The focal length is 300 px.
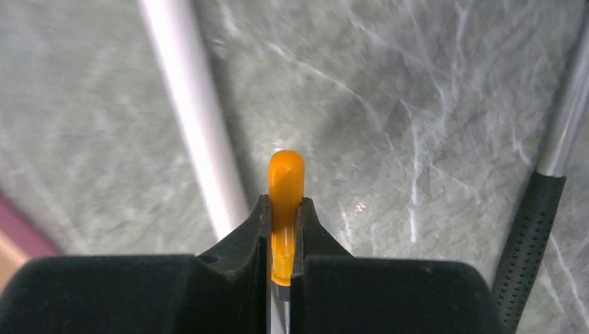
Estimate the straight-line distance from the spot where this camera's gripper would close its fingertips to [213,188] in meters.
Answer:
0.06

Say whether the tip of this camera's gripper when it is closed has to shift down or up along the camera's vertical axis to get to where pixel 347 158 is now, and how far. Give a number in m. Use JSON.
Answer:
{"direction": "up", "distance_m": 0.023}

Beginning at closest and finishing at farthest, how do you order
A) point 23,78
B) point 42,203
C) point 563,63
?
point 563,63
point 23,78
point 42,203

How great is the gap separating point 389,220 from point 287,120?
0.10 metres

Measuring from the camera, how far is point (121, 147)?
0.22 m

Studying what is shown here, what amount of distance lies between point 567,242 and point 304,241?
0.19 metres

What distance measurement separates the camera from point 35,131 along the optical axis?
23.4 centimetres

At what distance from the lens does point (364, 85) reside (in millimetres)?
178

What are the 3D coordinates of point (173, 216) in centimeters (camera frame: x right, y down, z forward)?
(-9.9, 4.0, 23.6)

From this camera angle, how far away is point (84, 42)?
0.662 ft

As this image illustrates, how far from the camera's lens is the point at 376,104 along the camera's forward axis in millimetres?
181

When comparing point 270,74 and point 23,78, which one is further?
point 23,78

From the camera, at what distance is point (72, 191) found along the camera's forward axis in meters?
0.25

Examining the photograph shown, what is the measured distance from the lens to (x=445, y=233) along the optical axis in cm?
19.9

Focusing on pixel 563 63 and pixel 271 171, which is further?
pixel 563 63

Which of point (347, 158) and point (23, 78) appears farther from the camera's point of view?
point (23, 78)

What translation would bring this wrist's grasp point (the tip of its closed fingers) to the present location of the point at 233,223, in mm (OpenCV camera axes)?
(-38, 19, 49)

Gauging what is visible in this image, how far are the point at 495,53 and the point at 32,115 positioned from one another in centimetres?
32.0

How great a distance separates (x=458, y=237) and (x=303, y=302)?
200 mm

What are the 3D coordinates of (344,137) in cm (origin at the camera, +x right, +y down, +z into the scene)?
(2.8, -1.8, 19.1)

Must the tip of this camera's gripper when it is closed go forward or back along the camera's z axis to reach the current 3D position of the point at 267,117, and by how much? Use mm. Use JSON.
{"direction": "forward", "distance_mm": 47}

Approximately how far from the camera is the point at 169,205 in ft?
0.77

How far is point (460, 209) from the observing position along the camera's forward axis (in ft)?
0.63

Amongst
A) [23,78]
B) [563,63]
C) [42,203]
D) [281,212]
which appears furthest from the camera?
[42,203]

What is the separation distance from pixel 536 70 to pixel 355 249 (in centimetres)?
15.2

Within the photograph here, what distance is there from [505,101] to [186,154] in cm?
20.4

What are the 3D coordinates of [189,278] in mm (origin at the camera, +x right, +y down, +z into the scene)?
(-12, 12, 33)
